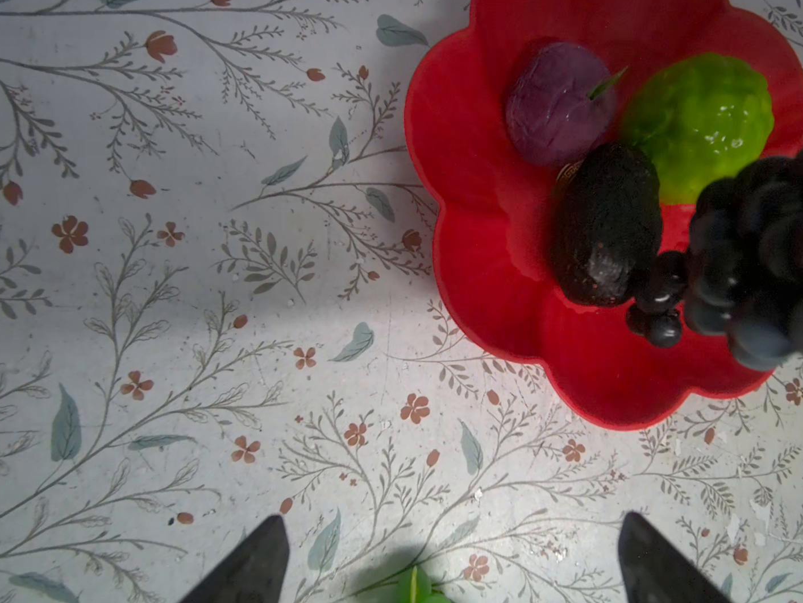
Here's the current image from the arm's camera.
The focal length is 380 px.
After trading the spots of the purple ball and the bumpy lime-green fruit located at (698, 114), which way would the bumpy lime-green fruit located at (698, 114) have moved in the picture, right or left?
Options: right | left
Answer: left
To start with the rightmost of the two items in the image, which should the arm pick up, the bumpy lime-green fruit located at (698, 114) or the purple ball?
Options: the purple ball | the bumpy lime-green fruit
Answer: the bumpy lime-green fruit
